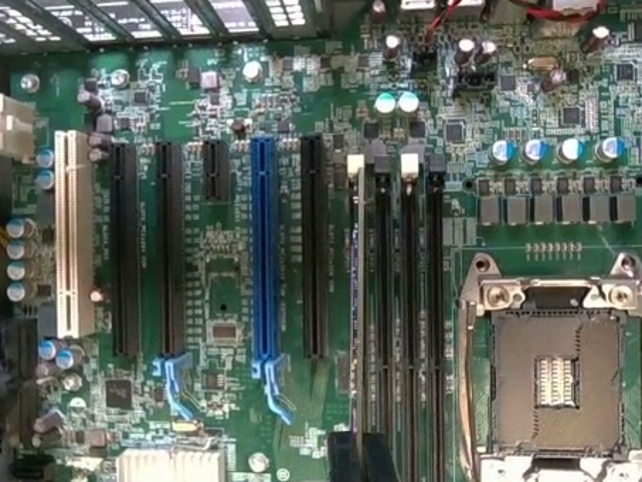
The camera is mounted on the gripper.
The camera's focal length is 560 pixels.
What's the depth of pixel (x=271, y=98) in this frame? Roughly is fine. 24 cm.
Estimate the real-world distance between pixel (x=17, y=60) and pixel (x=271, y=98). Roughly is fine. 12 cm.
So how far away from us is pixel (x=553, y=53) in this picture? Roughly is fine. 22 cm.
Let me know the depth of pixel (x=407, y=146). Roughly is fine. 23 cm.
